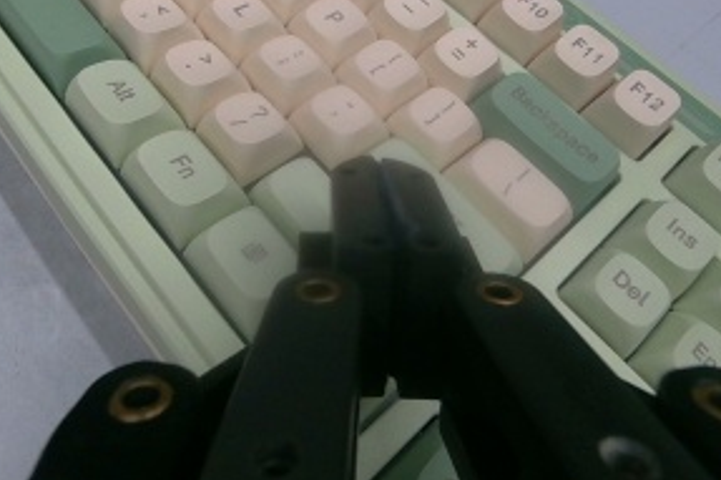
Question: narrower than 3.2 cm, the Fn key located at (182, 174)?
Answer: Yep

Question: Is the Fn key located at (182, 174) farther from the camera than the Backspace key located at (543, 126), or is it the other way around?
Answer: The Backspace key

